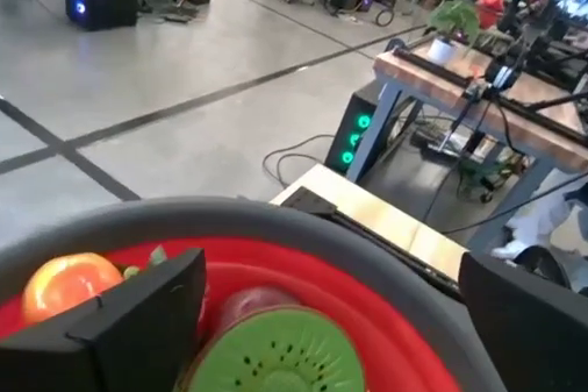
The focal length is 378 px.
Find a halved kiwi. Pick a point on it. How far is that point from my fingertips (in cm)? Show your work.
Where the fingertips would meet: pixel (334, 275), depth ≈ 11.0 cm
Halved kiwi: pixel (279, 368), depth ≈ 9.9 cm
Ahead = object depth - fingertip depth = 9.9 - 11.0 = -1.1 cm
Right of the fingertips ≈ -1.5 cm
Down from the fingertips ≈ 2.3 cm
Distance = √(ahead² + right² + down²) = √((-1.1)² + (-1.5)² + 2.3²) = 3.0 cm
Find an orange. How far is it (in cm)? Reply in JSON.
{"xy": [69, 285], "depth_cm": 12.0}
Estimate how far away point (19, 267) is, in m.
0.121
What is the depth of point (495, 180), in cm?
247.2
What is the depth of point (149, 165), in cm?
179.9
